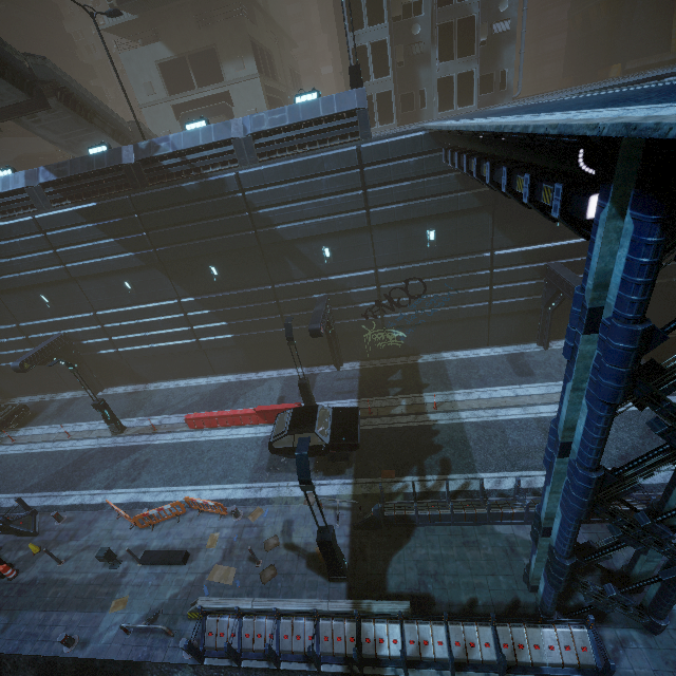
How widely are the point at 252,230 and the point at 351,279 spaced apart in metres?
5.83

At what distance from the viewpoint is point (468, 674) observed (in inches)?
347

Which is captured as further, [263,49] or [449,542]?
[263,49]

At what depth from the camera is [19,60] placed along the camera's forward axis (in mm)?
17516

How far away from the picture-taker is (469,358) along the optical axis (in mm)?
19859

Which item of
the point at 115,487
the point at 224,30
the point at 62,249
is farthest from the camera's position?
the point at 224,30

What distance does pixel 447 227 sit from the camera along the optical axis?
17047 mm

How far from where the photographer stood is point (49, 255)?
1958 centimetres

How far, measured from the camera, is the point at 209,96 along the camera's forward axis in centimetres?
3134

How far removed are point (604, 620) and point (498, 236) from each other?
15065 mm

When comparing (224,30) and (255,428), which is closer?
(255,428)

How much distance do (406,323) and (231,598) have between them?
48.8 ft

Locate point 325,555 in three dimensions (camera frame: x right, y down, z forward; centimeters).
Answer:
(-37, 670, 1043)

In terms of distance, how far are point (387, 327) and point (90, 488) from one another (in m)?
17.7

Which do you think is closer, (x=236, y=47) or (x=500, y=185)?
(x=500, y=185)

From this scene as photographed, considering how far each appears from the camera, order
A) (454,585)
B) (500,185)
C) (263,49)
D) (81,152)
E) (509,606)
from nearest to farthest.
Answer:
(500,185) → (509,606) → (454,585) → (81,152) → (263,49)

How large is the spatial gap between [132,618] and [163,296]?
1557 centimetres

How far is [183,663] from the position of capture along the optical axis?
33.5 ft

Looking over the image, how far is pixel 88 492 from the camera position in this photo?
16672 millimetres

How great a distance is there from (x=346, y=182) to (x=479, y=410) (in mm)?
12695

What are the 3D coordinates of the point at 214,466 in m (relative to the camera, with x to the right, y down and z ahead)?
(-6.03, 6.29, 16.56)

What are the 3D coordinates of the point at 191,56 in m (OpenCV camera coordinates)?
(-12.97, -24.96, 29.97)

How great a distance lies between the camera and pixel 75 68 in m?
44.2
